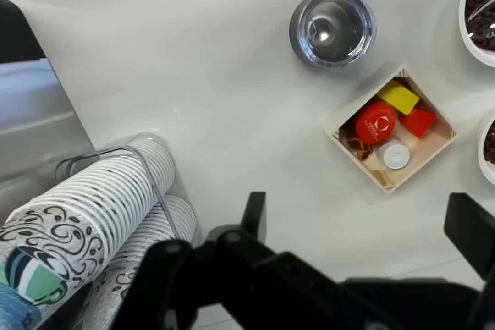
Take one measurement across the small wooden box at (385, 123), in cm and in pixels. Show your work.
Real span ≈ 14.6 cm
Opposite edges: (356, 89), (422, 167)
Span in pixels = sqrt((422 - 356)^2 + (167 - 89)^2) = 102 px
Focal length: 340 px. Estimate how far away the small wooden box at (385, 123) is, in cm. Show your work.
Distance from the camera = focal length * real span / span in pixels = 340 * 14.6 / 102 = 48.7 cm
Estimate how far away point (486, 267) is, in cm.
12.9
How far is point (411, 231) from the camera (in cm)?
58.5
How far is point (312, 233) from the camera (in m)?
0.574
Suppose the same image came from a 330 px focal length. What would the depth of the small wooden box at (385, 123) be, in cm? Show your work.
Distance from the camera = focal length * real span / span in pixels = 330 * 14.6 / 102 = 47.2 cm
